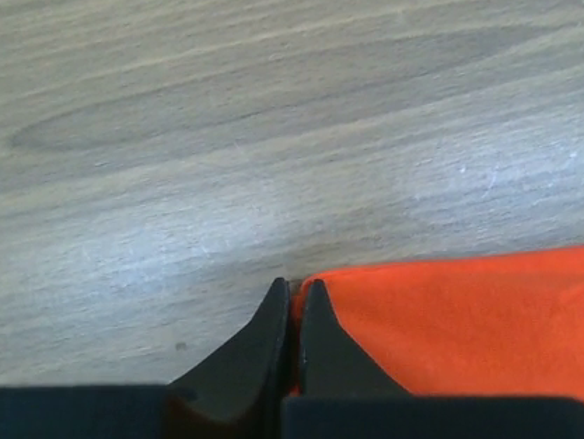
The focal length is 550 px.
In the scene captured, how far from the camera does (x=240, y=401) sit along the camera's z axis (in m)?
0.07

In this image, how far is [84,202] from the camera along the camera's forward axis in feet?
0.52

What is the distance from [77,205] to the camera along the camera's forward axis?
6.27 inches

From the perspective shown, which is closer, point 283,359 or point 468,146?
point 283,359

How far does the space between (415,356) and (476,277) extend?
0.03 m

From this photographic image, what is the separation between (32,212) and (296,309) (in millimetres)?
84

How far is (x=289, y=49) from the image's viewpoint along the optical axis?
0.16 metres

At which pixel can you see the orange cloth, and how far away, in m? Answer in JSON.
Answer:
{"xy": [544, 330], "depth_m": 0.145}

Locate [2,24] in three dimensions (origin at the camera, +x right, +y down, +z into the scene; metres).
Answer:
(-0.084, -0.057, 0.164)

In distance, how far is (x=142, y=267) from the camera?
157 millimetres

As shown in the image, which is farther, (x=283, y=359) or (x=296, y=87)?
(x=296, y=87)

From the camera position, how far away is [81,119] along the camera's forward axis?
0.16 m

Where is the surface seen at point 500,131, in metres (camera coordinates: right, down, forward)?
(0.060, -0.025, 0.153)

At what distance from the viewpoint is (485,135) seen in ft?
0.50

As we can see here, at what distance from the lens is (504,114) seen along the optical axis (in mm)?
154

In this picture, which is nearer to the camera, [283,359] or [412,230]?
[283,359]

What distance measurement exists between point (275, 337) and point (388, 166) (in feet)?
0.23

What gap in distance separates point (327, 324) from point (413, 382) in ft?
0.17
